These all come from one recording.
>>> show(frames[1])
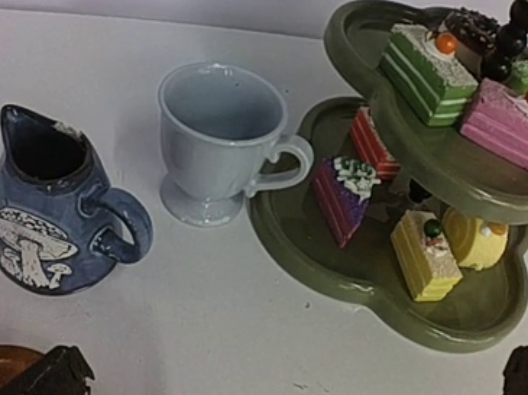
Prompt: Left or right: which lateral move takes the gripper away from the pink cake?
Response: left

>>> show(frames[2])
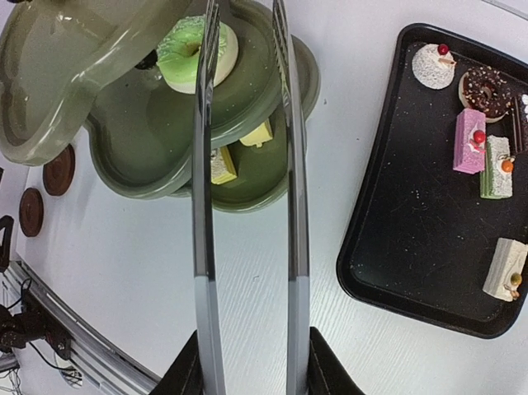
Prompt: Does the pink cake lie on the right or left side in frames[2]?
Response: right

